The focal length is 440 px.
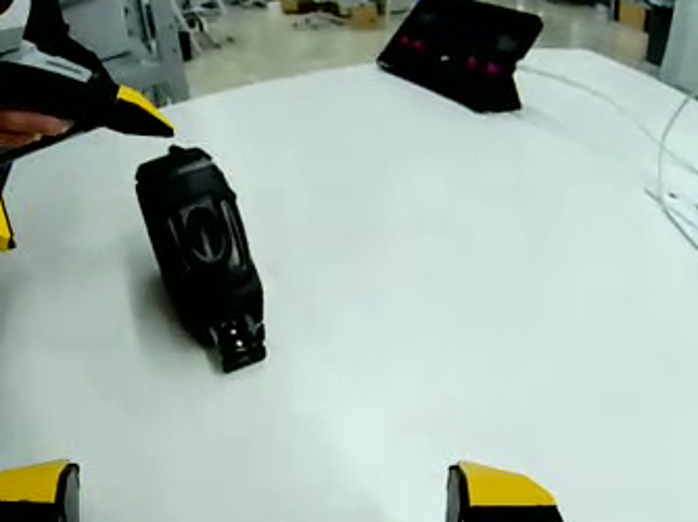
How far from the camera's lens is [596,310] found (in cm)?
24.7

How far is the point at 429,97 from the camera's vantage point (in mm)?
492

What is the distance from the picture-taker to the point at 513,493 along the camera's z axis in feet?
0.28

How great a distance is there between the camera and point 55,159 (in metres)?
0.41

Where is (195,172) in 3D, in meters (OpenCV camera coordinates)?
(-0.073, -0.043, 0.201)

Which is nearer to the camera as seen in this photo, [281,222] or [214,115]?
[281,222]

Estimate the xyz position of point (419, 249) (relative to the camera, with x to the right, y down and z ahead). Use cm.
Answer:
(4.5, -0.7, 28.4)

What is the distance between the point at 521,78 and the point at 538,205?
0.35 meters

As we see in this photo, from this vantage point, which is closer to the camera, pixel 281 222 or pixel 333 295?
pixel 333 295

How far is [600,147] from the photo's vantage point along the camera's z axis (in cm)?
42.2

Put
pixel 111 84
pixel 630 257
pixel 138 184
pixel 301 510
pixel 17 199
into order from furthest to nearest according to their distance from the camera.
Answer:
pixel 17 199, pixel 630 257, pixel 111 84, pixel 138 184, pixel 301 510

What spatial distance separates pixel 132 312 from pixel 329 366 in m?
0.12

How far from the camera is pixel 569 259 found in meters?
0.28

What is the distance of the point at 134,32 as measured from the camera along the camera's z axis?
97.5 cm

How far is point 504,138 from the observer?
1.360 feet

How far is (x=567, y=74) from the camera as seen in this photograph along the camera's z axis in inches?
24.75

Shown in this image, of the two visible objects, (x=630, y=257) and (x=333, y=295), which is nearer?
(x=333, y=295)

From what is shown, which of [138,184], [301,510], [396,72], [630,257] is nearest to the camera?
[301,510]

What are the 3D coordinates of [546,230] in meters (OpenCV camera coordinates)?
(0.147, -0.021, 0.305)

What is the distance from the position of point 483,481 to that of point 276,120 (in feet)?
1.34

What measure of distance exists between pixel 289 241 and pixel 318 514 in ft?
0.57

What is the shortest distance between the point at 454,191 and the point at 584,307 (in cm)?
13.8

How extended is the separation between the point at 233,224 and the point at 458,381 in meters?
0.13
